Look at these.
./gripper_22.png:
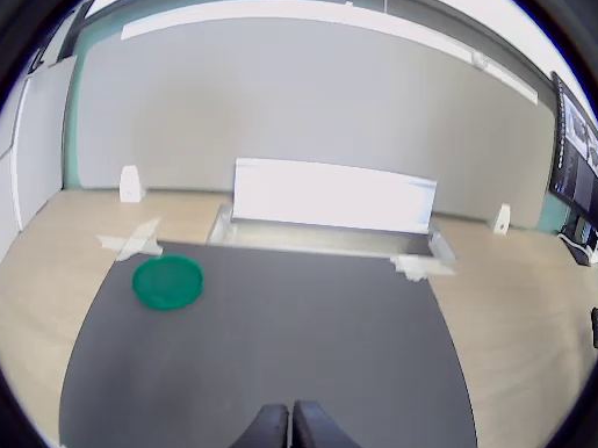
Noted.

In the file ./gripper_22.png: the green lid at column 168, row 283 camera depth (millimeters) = 327
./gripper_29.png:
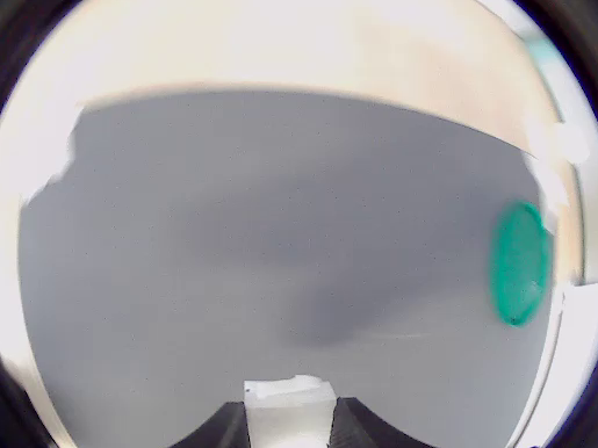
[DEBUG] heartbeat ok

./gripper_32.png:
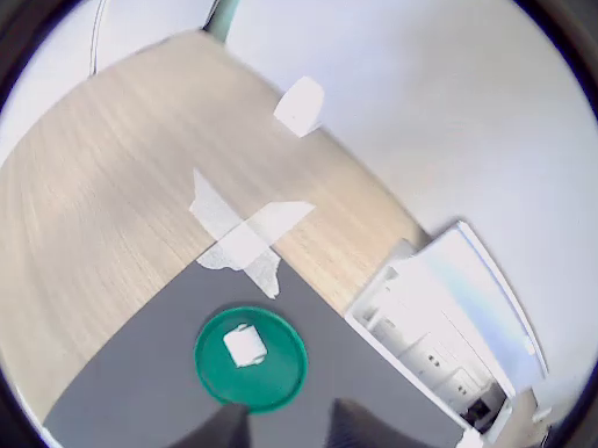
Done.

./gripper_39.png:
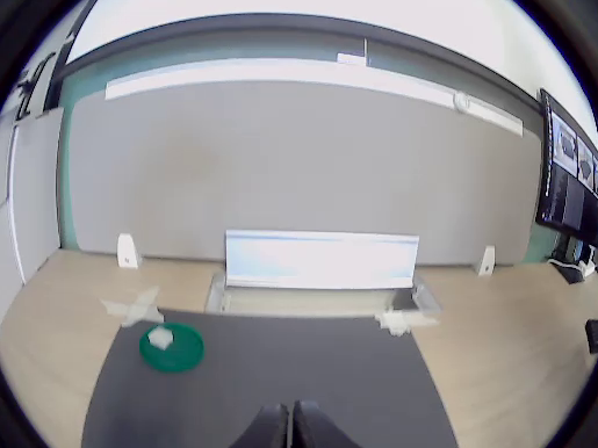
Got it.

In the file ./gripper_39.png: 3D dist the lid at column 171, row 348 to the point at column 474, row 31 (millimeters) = 710
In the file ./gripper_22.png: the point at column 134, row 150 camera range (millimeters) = 459
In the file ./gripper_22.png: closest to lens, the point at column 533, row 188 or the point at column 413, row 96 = point at column 413, row 96
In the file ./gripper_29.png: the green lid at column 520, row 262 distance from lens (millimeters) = 168
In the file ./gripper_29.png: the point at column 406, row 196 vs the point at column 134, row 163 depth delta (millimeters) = 29
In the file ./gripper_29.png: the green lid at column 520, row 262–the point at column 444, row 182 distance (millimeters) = 90
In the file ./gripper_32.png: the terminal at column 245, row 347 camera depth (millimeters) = 226
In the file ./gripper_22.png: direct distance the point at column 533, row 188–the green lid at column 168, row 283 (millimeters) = 676
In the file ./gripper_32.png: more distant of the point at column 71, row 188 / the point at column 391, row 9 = point at column 71, row 188
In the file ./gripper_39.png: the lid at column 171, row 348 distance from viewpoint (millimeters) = 335
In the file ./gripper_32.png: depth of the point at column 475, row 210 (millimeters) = 253
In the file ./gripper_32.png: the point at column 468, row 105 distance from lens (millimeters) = 199
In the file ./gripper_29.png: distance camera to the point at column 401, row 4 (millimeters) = 176
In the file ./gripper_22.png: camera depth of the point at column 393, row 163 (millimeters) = 482
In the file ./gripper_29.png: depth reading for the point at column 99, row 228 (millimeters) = 114
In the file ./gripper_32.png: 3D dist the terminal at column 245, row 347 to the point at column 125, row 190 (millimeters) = 168
